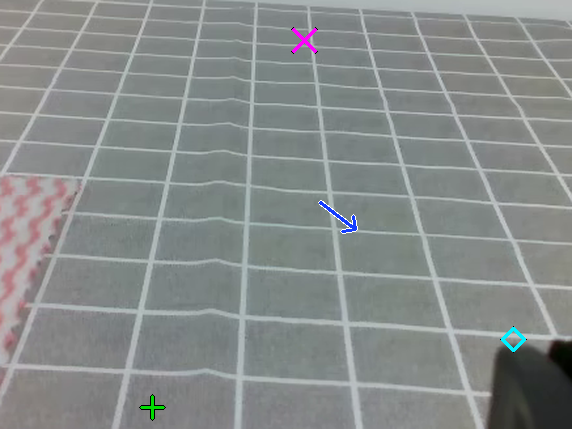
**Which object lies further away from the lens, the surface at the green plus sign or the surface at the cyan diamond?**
the surface at the cyan diamond

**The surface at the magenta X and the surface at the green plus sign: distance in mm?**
roughly 418 millimetres

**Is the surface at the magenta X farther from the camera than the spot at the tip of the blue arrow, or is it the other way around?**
the surface at the magenta X

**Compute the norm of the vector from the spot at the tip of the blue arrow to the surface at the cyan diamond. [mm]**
roughly 104 millimetres

